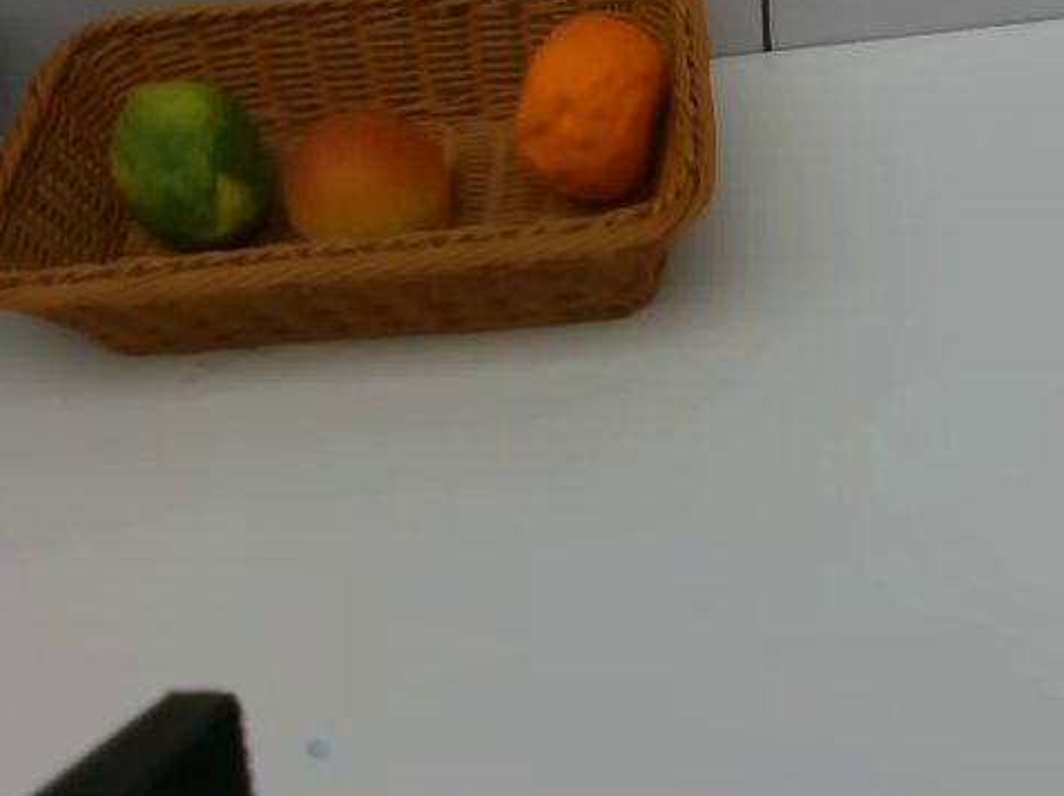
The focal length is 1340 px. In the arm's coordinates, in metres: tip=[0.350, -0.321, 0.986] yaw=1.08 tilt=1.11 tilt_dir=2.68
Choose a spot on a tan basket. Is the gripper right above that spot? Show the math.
Tan basket: at (342, 288)
Going straight down, the gripper lands: below the picture
Gap right in the picture ≈ -0.143 m
Gap up in the picture ≈ 0.315 m
Picture right, in the arm's axes = (cos(yaw), sin(yaw)) = (cos(1.08), sin(1.08)) = (0.471, 0.882)
Picture up, in the arm's axes = (-sin(yaw), cos(yaw)) = (-0.882, 0.471)
Move = gap right × picture right + gap up × picture up = -0.143 × (0.471, 0.882) + 0.315 × (-0.882, 0.471) = (-0.345, 0.022) m
Target = tip + move = (0.350, -0.321) + (-0.345, 0.022) = (0.005, -0.299) m
Distance to move = √((-0.345)² + 0.022²) = 0.346 m
Lined up (within 0.02 m)? 0.346 ≥ 0.02, so no
